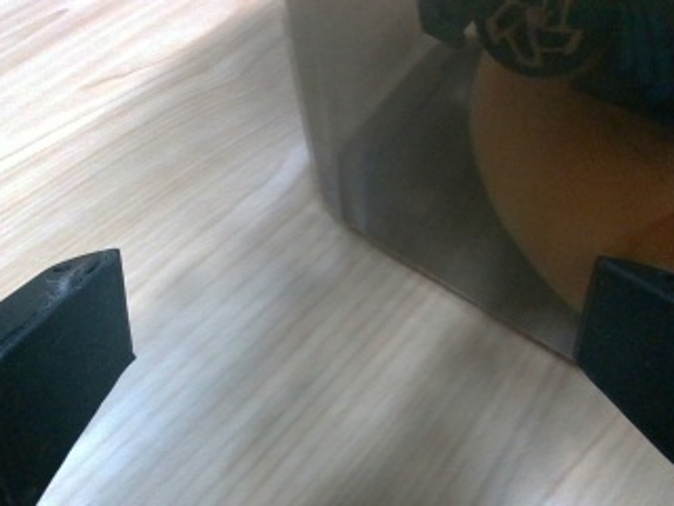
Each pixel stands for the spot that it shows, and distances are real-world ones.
Euclidean distance point (66, 211) to point (72, 106) ... 0.057 meters
viewer distance to point (415, 262) ... 0.153 meters
estimated depth of point (165, 110) ... 0.192 meters
measured depth of point (85, 243) ... 0.160 meters
viewer distance to point (72, 106) ... 0.193 meters
more distant: point (466, 281) or point (66, 211) ... Point (66, 211)
point (451, 323) depth (from camera) ... 0.149 meters
